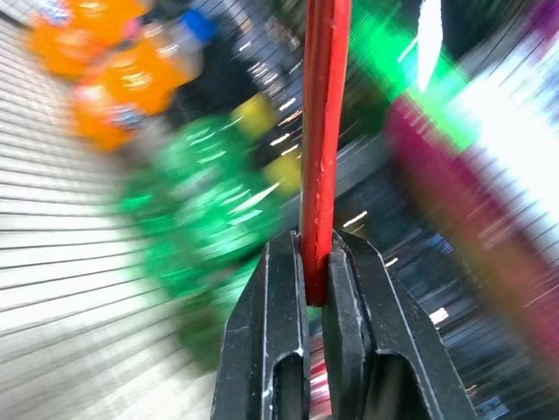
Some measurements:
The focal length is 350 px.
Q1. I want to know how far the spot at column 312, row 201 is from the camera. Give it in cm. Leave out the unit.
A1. 7.2

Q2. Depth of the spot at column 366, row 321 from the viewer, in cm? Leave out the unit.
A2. 6.4

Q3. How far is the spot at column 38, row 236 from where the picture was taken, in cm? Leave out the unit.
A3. 21.8

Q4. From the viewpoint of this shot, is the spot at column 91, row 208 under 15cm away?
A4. No.

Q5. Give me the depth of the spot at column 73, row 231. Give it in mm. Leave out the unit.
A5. 246

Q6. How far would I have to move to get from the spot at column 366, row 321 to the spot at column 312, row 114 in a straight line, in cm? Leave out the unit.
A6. 4.1

